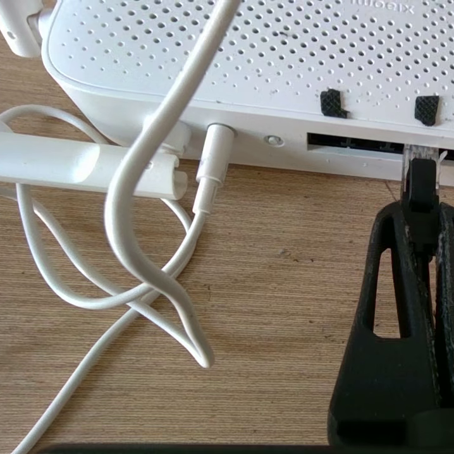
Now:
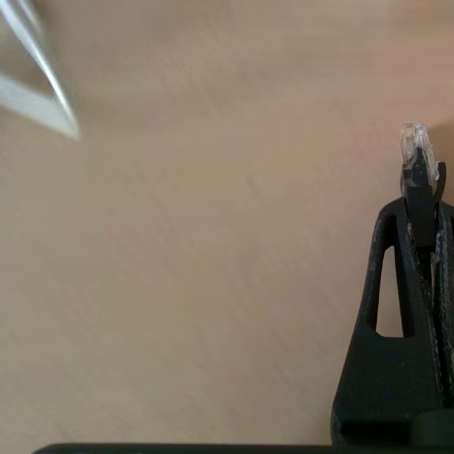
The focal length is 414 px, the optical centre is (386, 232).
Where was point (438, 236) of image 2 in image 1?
on the gripper
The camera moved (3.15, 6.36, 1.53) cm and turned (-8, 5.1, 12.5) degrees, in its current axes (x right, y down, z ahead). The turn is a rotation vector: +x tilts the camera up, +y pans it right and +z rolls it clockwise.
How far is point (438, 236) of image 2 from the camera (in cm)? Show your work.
Match in image 1: it moves with the camera, so can't triangulate
Depth: about 11.5 cm
